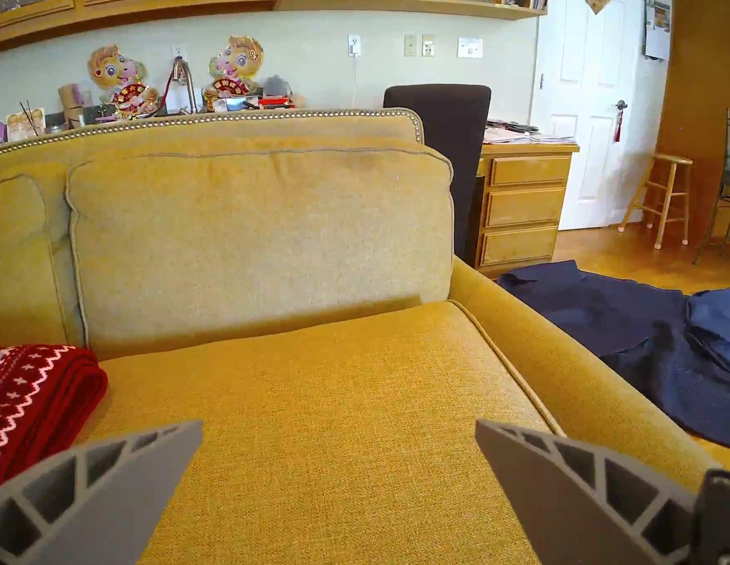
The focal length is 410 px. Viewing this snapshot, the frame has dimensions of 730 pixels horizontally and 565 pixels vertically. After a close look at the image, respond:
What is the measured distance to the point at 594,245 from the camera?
8.844 feet

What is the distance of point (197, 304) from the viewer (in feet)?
1.896

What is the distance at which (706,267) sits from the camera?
2379 millimetres

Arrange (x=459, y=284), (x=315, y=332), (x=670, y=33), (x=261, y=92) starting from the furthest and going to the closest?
(x=670, y=33) > (x=261, y=92) > (x=459, y=284) > (x=315, y=332)

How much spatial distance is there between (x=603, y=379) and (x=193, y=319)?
57.2cm

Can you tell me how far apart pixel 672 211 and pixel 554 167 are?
151.5 centimetres

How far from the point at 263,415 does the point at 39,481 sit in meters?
0.327

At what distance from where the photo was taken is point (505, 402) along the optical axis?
401mm

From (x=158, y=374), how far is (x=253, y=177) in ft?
1.086

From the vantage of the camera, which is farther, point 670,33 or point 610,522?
point 670,33

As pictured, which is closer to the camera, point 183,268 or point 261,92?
point 183,268

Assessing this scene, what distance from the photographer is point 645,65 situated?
2.575 metres

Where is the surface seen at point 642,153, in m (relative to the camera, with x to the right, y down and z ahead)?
(2.054, -0.973, 2.852)

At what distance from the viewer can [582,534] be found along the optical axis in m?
0.068

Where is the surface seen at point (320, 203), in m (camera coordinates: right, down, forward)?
(-0.067, -0.123, 0.625)

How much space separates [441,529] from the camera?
0.270 metres

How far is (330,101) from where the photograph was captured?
213.7 centimetres

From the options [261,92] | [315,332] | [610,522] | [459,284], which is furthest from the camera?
[261,92]

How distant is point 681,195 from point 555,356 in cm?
295.9

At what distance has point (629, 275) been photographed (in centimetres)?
229.0

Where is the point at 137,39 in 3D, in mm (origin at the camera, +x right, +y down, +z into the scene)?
(-1079, -1190, 1768)

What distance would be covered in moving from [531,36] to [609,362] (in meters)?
1.920

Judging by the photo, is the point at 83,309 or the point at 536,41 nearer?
the point at 83,309
